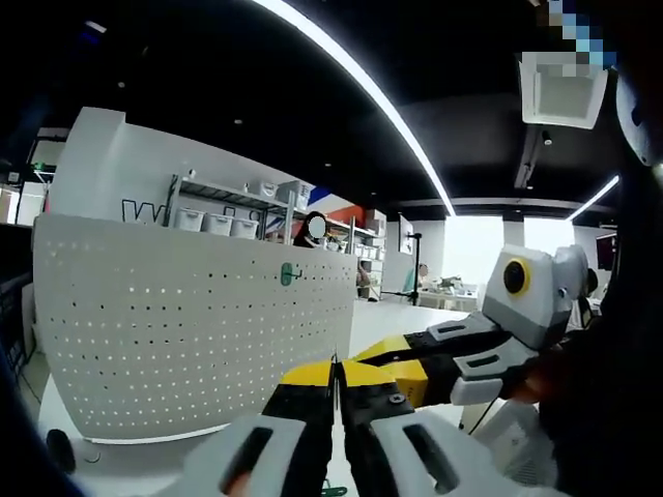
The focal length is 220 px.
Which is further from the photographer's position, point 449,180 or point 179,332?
point 449,180

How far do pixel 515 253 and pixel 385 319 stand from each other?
53.47 inches

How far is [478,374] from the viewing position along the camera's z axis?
9.1 centimetres

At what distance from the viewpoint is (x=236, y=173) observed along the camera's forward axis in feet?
8.965

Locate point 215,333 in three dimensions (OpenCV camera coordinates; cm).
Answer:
(-19.1, 12.3, 30.4)

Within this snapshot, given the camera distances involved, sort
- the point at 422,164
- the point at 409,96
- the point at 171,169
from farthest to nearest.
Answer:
the point at 422,164 → the point at 171,169 → the point at 409,96

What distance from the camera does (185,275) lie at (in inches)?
10.52

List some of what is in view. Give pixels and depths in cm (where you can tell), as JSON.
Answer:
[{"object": "white perforated mounting plate", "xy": [197, 331], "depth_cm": 27.8}, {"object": "white table", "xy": [399, 316]}]

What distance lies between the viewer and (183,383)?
0.249 m

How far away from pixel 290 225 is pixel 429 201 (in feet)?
11.984

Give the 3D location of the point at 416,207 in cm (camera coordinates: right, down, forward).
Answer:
(219.7, -132.8, 541.6)

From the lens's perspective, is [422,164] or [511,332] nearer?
[511,332]

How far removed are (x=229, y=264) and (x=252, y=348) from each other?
0.523ft

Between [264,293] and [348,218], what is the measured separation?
4.774 metres

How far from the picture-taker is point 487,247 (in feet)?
14.660

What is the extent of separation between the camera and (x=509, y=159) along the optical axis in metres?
2.425

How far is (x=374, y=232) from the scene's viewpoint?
493.8cm

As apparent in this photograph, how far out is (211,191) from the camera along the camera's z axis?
2.137 metres
